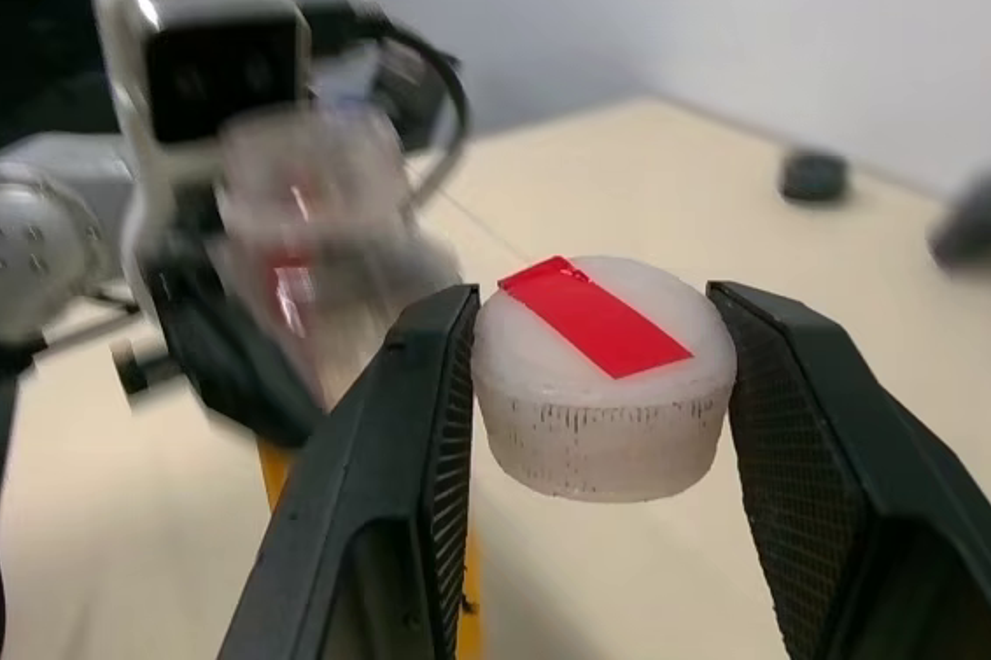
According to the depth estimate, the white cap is eight centimetres from the camera.
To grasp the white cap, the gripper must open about three centimetres.
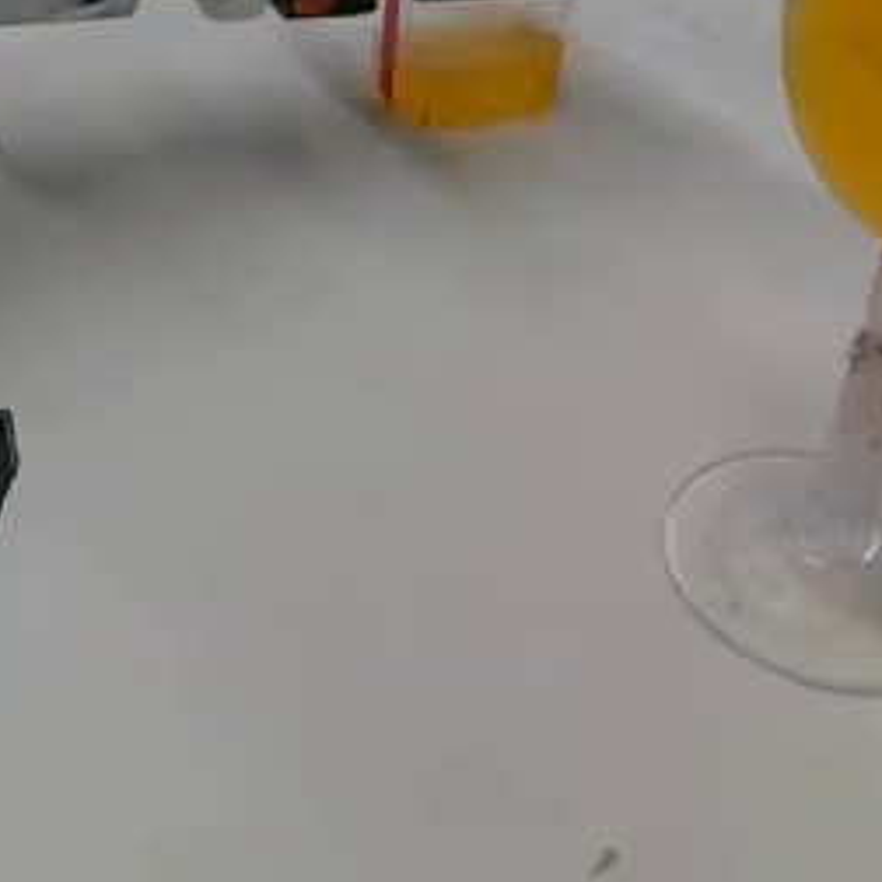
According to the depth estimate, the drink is forty-one centimetres from the camera.
